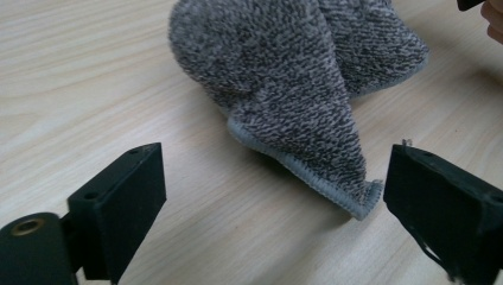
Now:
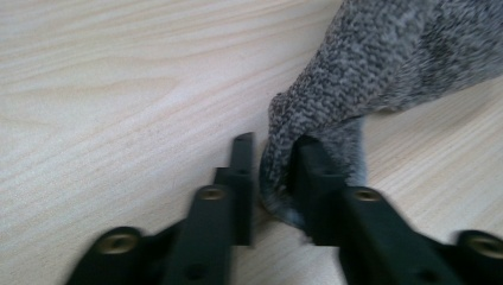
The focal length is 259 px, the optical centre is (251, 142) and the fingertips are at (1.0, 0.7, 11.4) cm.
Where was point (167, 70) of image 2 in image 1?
[30, 106]
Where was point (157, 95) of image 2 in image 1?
[14, 132]
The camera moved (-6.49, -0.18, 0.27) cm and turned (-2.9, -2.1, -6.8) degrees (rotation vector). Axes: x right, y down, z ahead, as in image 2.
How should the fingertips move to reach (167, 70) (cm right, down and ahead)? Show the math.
Same point in image 1: (30, 106)
Lens distortion: small
Without the rotation = (30, 106) rotated by (2.9, 2.1, 6.8) degrees = (50, 69)
Parallax in x = 50 - 167 = -117 px
Pixels from centre = 50 - 251 = -201 px
Depth = (focal length * move right - pixels from centre * move ahead) / parallax = (259 * (-6.49) - (-201) * 0.27) / (-117) = (-1680.91 - (-54.27)) / (-117) = -1626.64 / (-117) = 13.9 cm
Right of the camera = (x - centre x) * depth / focal length = (167 - 251) * 13.9 / 259 = -4.5 cm
Down from the camera = (y - centre y) * depth / focal length = (70 - 142) * 13.9 / 259 = -3.9 cm
Offset = (right, down, depth) - fingertips = (-4.5, -3.9, 13.9) - (1.0, 0.7, 11.4) = (-5.5, -4.6, 2.5) cm
Between the fingers? no
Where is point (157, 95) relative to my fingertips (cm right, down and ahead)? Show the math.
Same point in image 1: (14, 132)
Lens distortion: small
Without the rotation = (14, 132) rotated by (2.9, 2.1, 6.8) degrees = (33, 93)
Parallax in x = 33 - 157 = -124 px
Pixels from centre = 33 - 251 = -218 px
Depth = (focal length * move right - pixels from centre * move ahead) / parallax = (259 * (-6.49) - (-218) * 0.27) / (-124) = (-1680.91 - (-58.86)) / (-124) = -1622.05 / (-124) = 13.1 cm
Right of the camera = (x - centre x) * depth / focal length = (157 - 251) * 13.1 / 259 = -4.8 cm
Down from the camera = (y - centre y) * depth / focal length = (95 - 142) * 13.1 / 259 = -2.4 cm
Offset = (right, down, depth) - fingertips = (-4.8, -2.4, 13.1) - (1.0, 0.7, 11.4) = (-5.8, -3.1, 1.7) cm
Between the fingers? no
